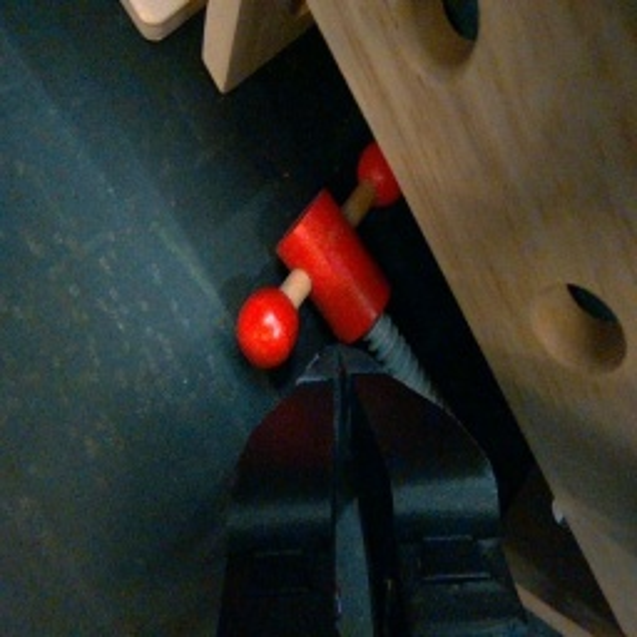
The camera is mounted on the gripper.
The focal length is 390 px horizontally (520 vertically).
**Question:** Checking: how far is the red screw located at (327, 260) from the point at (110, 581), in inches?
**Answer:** My estimate is 3.6 inches.

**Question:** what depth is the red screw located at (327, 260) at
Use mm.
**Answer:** Close to 116 millimeters.

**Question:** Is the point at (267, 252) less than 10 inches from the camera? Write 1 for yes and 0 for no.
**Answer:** 1

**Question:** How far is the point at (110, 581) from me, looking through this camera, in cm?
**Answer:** Roughly 10.7 centimeters from the viewpoint.

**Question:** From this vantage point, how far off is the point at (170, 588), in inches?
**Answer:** 4.4 inches.

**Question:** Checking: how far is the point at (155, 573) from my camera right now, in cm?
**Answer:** Roughly 11.1 centimeters from the viewpoint.

